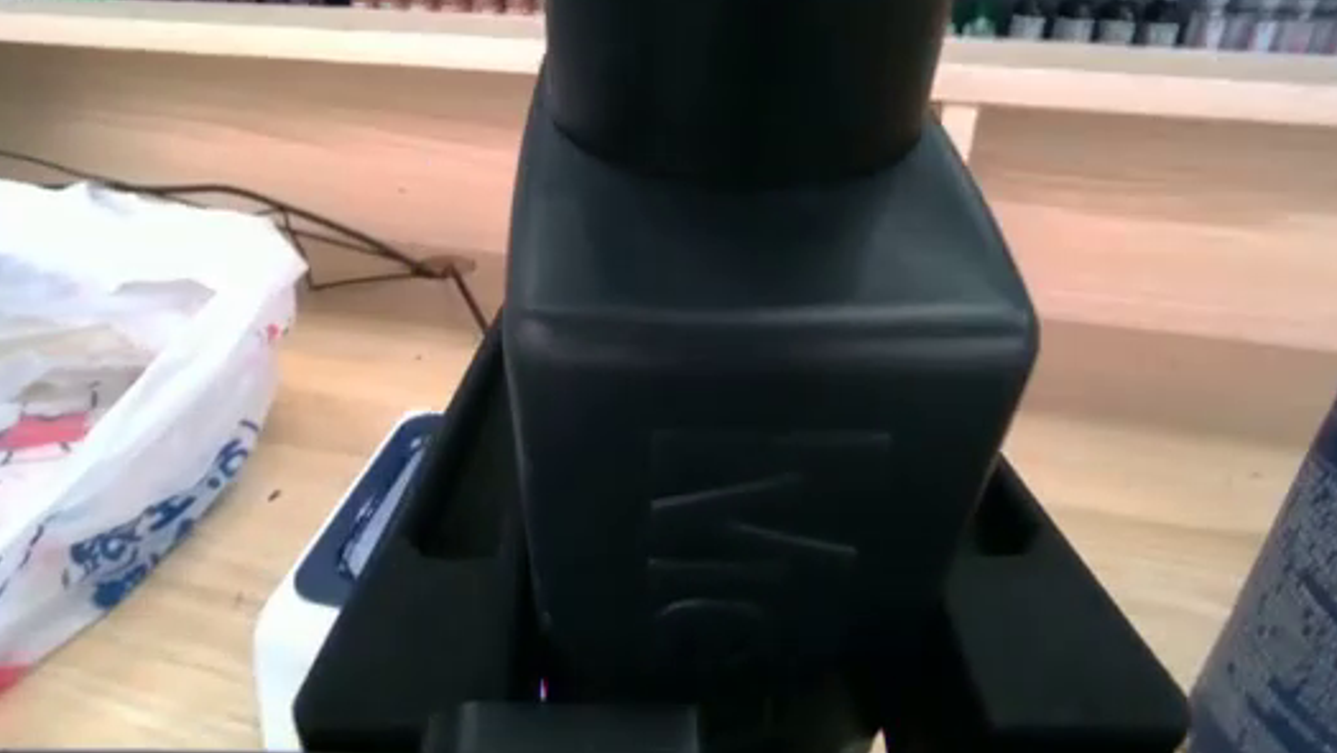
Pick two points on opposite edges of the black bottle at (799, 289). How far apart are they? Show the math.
Physical size ~ 3.6 cm
Opposite edges: (509, 289), (1024, 289)
Size in the image = 1024 - 509 = 515 px
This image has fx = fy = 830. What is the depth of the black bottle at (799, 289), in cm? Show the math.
Distance = focal length * physical size / size in the image = 830 * 3.6 / 515 = 5.8 cm
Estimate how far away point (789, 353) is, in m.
0.056
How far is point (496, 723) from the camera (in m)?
0.062
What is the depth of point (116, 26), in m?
0.524
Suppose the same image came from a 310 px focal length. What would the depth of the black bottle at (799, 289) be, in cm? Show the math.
Distance = focal length * physical size / size in the image = 310 * 3.6 / 515 = 2.2 cm
